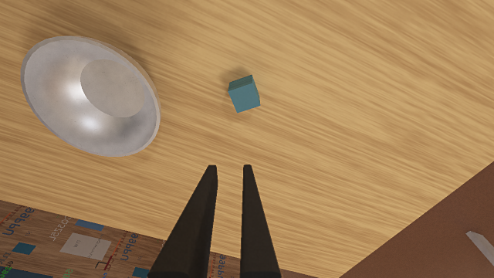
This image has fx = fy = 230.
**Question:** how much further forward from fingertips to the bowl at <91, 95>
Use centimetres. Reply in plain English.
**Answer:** Moving straight along its axis, the tool tip reaches the level of the bowl at <91, 95> after 12.8 centimetres.

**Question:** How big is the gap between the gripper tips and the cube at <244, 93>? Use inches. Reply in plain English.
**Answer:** The Euclidean distance from the gripper fingertips to the cube at <244, 93> is 4.2 inches.

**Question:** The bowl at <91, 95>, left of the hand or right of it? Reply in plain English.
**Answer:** To center on the bowl at <91, 95>, the arm must translate left.

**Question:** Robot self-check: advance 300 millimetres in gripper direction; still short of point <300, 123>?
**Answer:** No

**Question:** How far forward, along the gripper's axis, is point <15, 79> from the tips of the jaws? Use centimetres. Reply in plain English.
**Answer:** Along the gripper's pointing direction, point <15, 79> lies ahead of the fingertips by 13.2 centimetres.

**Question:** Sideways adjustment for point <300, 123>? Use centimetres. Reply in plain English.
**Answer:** The off-center distance of point <300, 123> from the gripper centerline is 7.1 centimetres to the right.

